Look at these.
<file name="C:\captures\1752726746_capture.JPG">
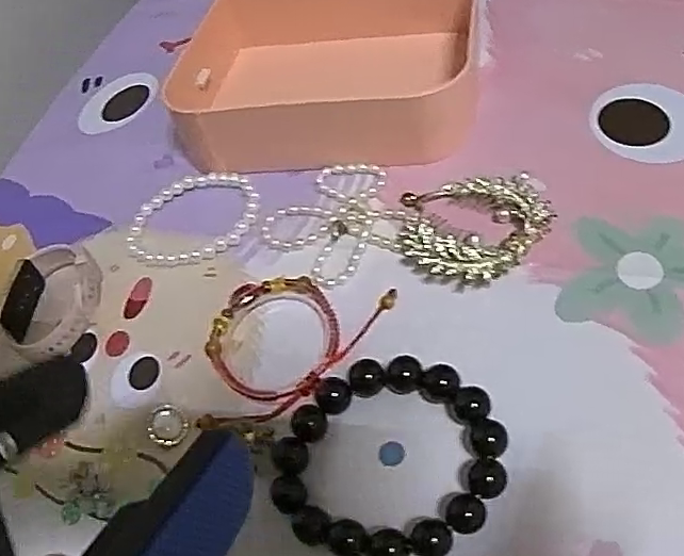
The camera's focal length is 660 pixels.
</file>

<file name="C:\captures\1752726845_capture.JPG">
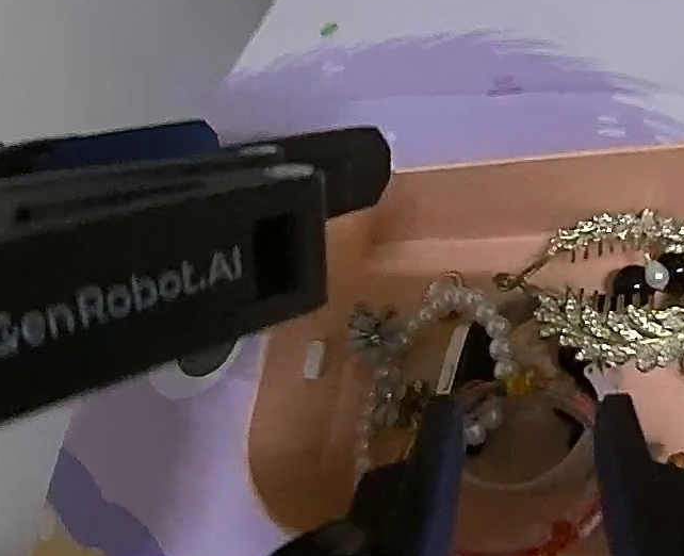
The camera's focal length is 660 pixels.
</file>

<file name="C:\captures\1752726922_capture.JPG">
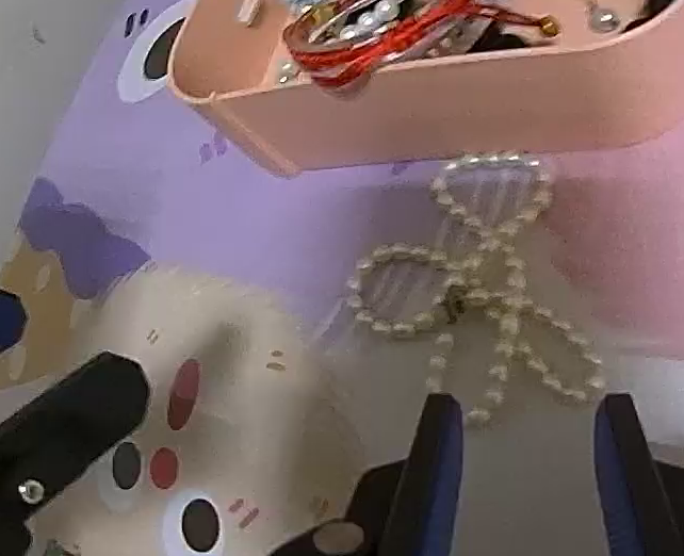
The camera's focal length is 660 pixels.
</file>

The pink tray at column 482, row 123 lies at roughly 17.3 centimetres from the camera.
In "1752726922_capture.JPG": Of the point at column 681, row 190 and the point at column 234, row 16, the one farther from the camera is the point at column 234, row 16.
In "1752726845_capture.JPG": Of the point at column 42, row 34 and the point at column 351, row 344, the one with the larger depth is the point at column 42, row 34.
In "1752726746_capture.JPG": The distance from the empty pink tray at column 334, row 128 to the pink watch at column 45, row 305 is 18.9 centimetres.
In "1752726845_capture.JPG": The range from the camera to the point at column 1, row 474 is 71.7 centimetres.
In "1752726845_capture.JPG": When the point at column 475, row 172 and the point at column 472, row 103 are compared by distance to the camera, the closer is the point at column 475, row 172.
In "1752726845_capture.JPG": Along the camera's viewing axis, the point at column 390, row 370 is 23.6 centimetres out.
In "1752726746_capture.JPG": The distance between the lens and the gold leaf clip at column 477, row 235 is 29.8 centimetres.
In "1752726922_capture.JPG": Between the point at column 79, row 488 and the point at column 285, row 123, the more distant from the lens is the point at column 79, row 488.
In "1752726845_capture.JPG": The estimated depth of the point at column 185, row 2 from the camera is 94.1 centimetres.
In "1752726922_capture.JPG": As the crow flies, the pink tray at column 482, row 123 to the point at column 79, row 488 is 20.5 centimetres.
